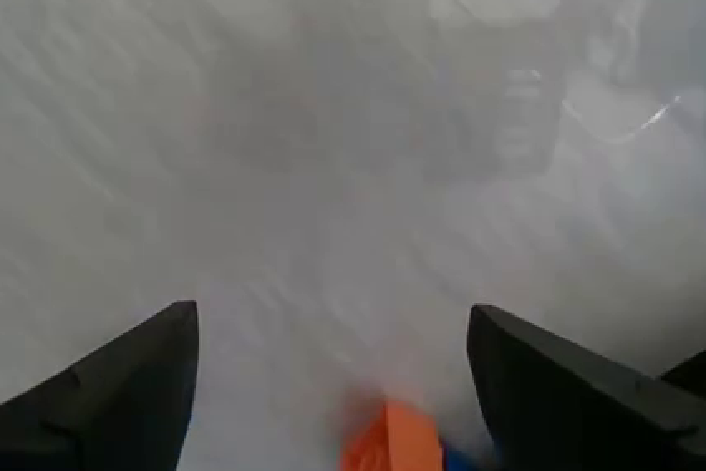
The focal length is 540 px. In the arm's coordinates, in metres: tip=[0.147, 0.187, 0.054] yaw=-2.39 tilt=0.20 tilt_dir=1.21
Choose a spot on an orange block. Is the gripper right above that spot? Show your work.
Orange block: at (390, 466)
Spot straight below the gripper: (358, 217)
Offset right in the image ~ 0.015 m
Offset up in the image ~ -0.065 m
Image right, in the arm's axes = (cos(yaw), sin(yaw)) = (cos(-2.39), sin(-2.39)) = (-0.731, -0.683)
Image up, in the arm's axes = (-sin(yaw), cos(yaw)) = (0.683, -0.731)
Move = offset right * image right + offset up * image up = 0.015 * (-0.731, -0.683) + (-0.065) * (0.683, -0.731) = (-0.055, 0.037) m
Target = tip + move = (0.147, 0.187) + (-0.055, 0.037) = (0.092, 0.224) m
Length of the move = sqrt((-0.055)**2 + 0.037**2) = 0.066 m
Lined up (within 0.02 m)? 0.066 >= 0.02, so no
